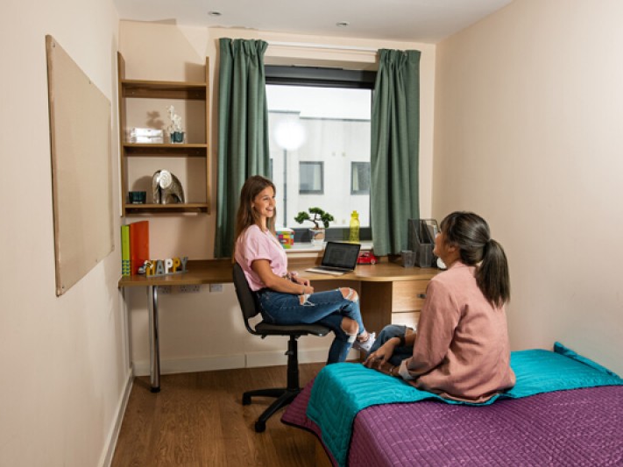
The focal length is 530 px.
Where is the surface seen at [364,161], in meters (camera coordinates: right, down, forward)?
(0.42, -0.57, 4.25)

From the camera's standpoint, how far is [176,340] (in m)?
3.84

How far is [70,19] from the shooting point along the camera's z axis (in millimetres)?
2001

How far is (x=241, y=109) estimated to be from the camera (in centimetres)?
364

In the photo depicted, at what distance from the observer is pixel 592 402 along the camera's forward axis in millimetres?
2204

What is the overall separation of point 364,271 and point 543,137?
4.63ft

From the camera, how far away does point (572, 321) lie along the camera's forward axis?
278cm

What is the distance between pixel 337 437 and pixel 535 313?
1.53 m

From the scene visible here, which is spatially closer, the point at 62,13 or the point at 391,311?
the point at 62,13

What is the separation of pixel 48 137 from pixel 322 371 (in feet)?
5.09

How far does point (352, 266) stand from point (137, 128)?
1722 mm

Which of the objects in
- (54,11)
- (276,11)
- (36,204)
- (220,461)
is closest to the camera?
(36,204)

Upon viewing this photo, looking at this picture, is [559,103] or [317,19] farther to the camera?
[317,19]

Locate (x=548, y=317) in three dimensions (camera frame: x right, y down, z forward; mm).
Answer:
(1304, 462, 2955)

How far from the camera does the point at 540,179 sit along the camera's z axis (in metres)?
3.00

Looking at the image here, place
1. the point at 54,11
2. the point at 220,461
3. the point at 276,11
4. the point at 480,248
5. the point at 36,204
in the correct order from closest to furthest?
the point at 36,204 < the point at 54,11 < the point at 480,248 < the point at 220,461 < the point at 276,11

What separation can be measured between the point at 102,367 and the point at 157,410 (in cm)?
75

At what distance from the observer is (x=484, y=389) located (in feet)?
7.20

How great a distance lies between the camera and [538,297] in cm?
303

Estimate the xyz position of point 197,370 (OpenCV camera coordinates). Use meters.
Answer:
(-0.83, 1.00, 3.87)

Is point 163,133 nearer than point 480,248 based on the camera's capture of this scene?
No

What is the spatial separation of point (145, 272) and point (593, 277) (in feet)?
8.55

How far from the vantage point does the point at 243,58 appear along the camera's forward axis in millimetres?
3630
